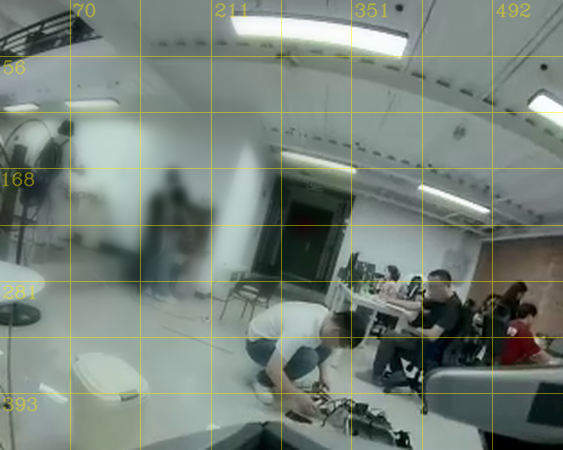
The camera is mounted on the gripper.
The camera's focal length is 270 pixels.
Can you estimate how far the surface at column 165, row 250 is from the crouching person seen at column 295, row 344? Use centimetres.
roughly 229 cm
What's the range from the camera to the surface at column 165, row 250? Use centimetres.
roughly 315 cm
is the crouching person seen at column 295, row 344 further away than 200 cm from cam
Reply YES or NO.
NO
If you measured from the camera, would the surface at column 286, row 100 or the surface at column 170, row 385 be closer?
the surface at column 170, row 385
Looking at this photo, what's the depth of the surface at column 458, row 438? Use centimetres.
roughly 155 cm
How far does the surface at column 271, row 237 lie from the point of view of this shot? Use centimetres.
roughly 546 cm
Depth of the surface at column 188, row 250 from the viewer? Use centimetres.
roughly 344 cm
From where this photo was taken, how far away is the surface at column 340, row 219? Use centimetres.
roughly 540 cm
